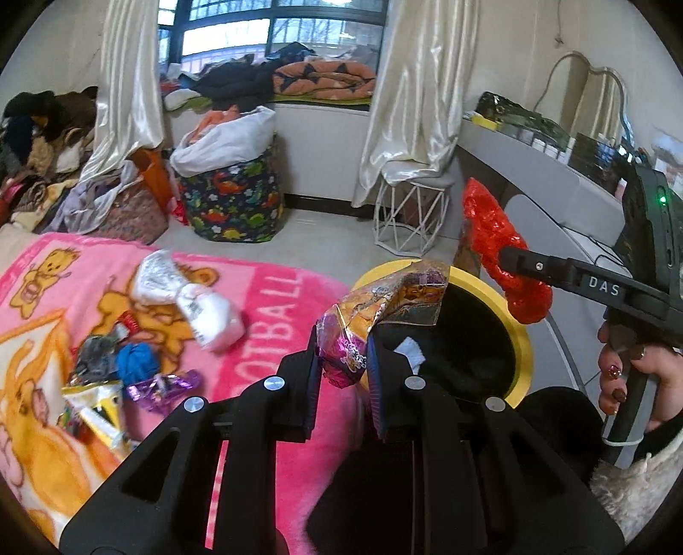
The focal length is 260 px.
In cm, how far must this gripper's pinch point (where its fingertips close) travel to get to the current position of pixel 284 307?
21.5

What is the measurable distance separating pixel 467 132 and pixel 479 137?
133 mm

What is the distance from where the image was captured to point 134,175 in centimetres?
99.0

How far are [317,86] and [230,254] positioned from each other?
37.95 inches

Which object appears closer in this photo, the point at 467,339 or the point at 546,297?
the point at 546,297

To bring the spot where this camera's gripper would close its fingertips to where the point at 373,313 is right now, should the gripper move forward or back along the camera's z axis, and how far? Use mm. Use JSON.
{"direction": "back", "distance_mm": 20}

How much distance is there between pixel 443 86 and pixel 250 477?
128.1cm

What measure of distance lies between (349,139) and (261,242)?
0.709 m

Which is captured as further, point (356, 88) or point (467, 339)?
point (356, 88)

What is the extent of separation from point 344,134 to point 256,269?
1143 millimetres

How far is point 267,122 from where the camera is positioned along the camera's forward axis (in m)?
1.006

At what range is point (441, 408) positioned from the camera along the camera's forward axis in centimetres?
6.3

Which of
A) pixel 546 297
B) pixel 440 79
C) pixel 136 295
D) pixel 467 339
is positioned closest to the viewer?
pixel 546 297

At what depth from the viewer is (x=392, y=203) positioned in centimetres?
129.1

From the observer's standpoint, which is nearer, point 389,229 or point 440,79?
point 440,79

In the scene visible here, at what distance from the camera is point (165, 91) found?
1.093 m

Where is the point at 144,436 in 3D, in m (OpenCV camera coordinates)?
(-0.193, 0.162, 0.164)

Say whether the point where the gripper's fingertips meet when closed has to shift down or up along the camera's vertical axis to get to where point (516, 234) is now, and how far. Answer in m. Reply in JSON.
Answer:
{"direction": "up", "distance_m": 0.063}

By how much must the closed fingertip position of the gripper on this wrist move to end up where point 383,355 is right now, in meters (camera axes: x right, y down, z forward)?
(0.016, -0.004, -0.038)

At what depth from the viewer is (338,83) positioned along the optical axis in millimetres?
1097

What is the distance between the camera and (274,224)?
128.7 centimetres

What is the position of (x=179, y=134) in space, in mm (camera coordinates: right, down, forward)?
(-1027, -871, 1270)

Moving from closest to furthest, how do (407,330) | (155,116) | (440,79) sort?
(407,330) → (440,79) → (155,116)

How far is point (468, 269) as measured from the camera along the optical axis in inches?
45.21

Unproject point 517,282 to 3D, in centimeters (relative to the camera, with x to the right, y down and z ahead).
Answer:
(13.8, 0.9, 17.3)

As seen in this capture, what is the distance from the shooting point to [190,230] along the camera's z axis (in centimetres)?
128.6

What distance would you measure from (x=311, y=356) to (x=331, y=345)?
0.013m
